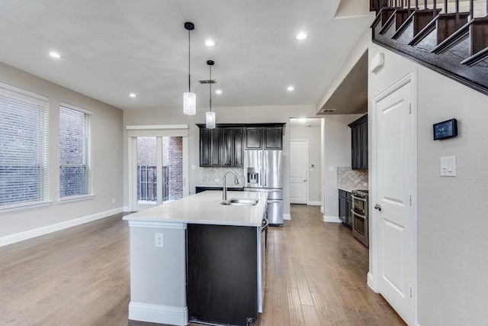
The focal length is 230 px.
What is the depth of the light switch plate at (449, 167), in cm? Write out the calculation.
Opposite edges: (448, 156), (448, 176)
Actual size ≈ 12.7 cm
Size in pixels = 176 - 156 = 20 px
Depth = focal length · actual size / size in pixels = 230 · 12.7 / 20 = 146.1 cm
